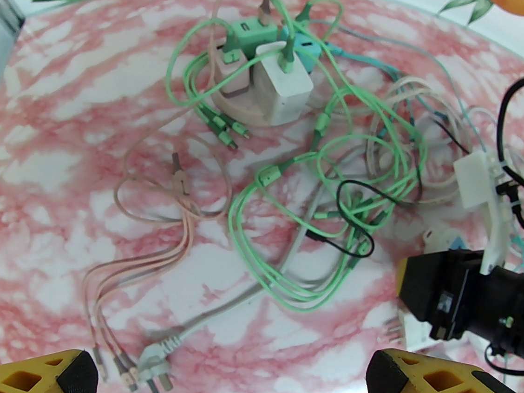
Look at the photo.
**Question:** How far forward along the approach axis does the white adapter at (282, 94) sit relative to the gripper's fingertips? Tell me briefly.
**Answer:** Something like 179 mm.

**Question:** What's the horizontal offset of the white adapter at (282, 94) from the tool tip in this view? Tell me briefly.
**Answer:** Around 53 mm right.

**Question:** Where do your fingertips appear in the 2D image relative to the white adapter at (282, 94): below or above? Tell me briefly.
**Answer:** The fingertips appear below the white adapter at (282, 94) in the 2D image.

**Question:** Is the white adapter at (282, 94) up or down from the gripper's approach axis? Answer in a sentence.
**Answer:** It's up in the gripper's frame.

